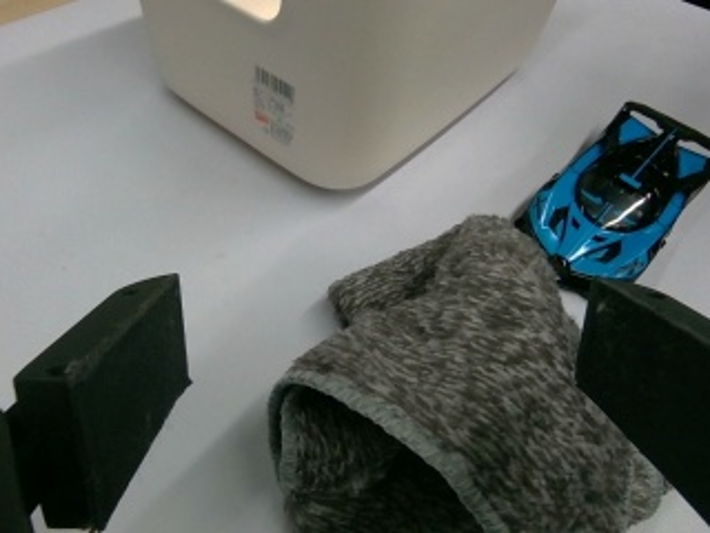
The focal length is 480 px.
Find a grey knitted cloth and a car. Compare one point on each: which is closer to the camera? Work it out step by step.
Grey knitted cloth: at (442, 436), depth ≈ 11.4 cm
Car: at (600, 216), depth ≈ 25.6 cm
Depths: 11.4 < 25.6
Closer to the camera: grey knitted cloth
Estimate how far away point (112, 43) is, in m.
0.334
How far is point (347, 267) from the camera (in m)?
0.245
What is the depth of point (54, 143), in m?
0.272
